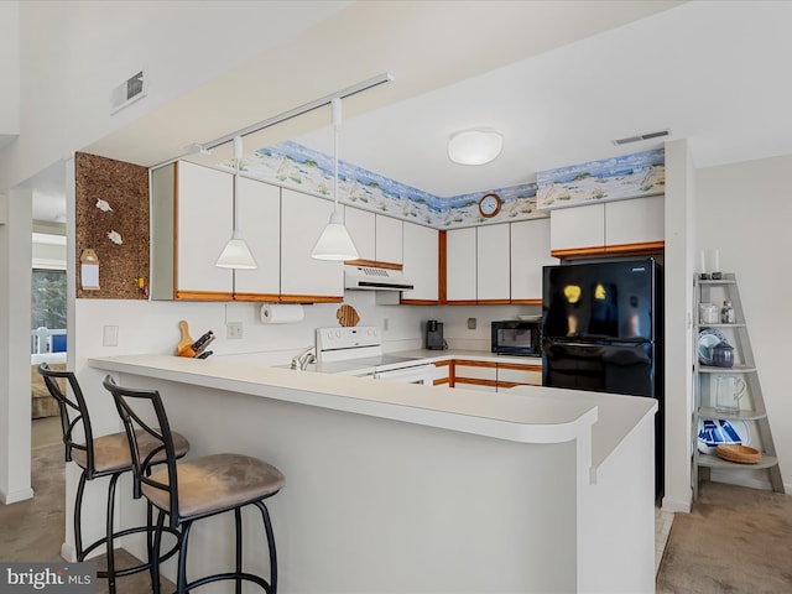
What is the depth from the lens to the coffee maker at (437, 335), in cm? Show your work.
Edges: (435, 320), (435, 350)
Real span across the line of sight ≈ 30.9 cm
Apparent span = 350 - 320 = 30 px
Focal length ≈ 470 px
Distance from the camera = focal length · real span / apparent span = 470 · 30.9 / 30 = 484.1 cm
